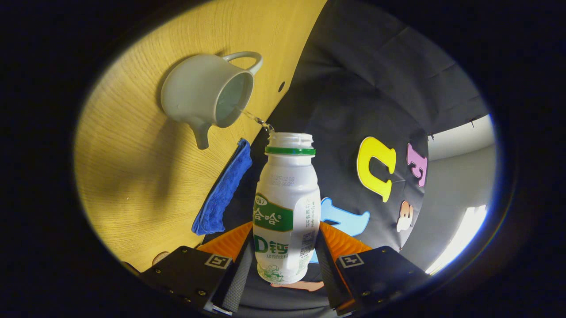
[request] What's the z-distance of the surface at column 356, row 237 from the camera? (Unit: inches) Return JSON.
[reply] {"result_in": 19.0}
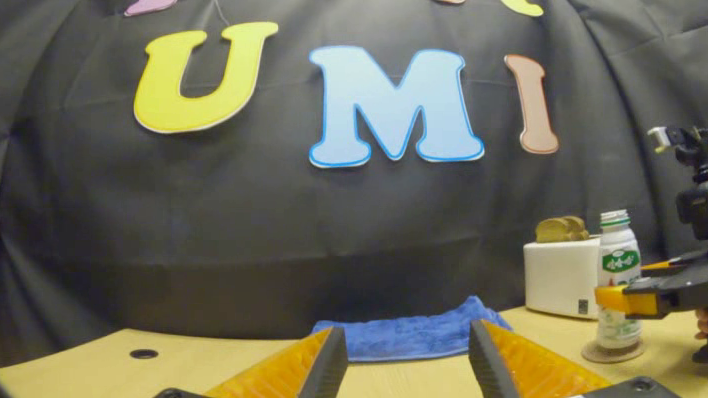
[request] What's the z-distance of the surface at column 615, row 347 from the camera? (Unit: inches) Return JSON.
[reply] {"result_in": 11.2}
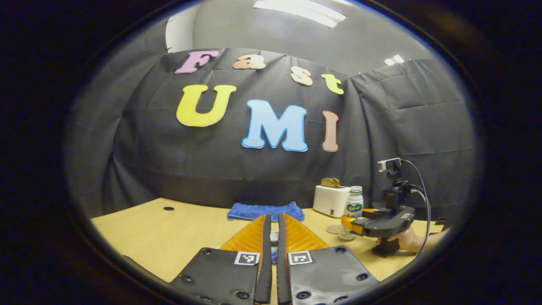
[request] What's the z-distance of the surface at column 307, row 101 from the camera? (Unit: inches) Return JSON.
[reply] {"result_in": 33.8}
